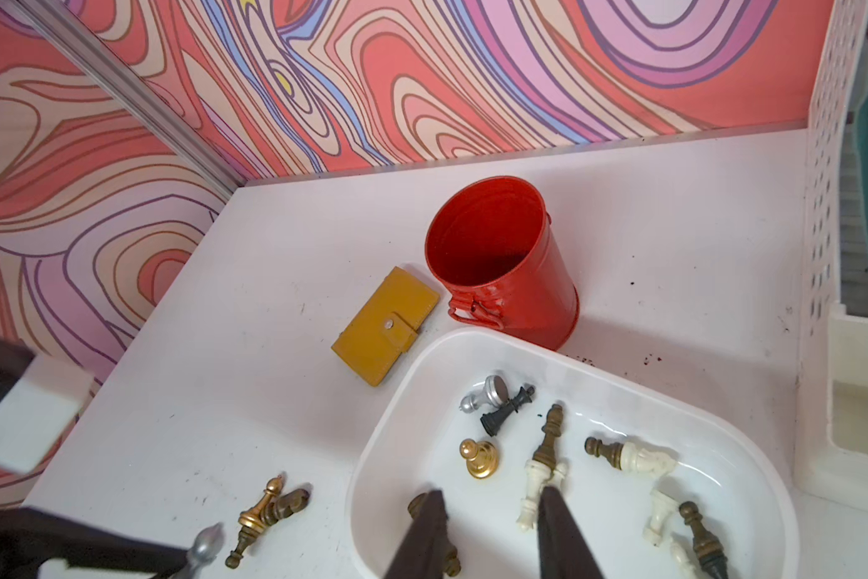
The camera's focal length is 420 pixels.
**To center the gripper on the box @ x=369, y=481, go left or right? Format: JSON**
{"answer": "left"}

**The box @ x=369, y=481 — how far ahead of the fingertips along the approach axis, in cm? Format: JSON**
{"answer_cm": 14.6}

